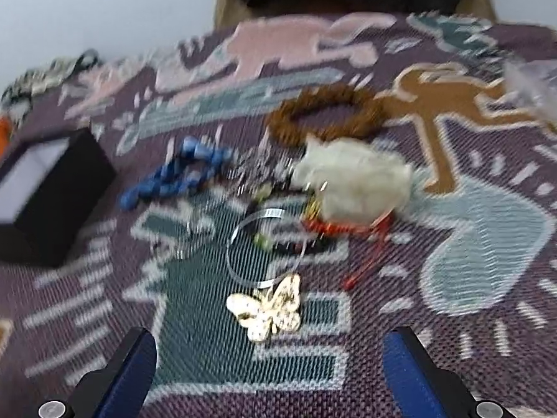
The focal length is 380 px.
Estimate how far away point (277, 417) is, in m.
0.167
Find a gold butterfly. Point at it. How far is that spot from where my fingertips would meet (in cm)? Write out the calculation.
Where the fingertips would meet: at (271, 340), depth ~ 12.9 cm
Gold butterfly: at (263, 313), depth ~ 20.6 cm
Ahead = object depth - fingertip depth = 20.6 - 12.9 = 7.7 cm
Right of the fingertips ~ -0.4 cm
Down from the fingertips ~ 0.6 cm
Total distance = sqrt(ahead**2 + right**2 + down**2) = sqrt(7.7**2 + (-0.4)**2 + 0.6**2) = 7.7 cm
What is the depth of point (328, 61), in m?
0.387
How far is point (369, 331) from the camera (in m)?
0.186
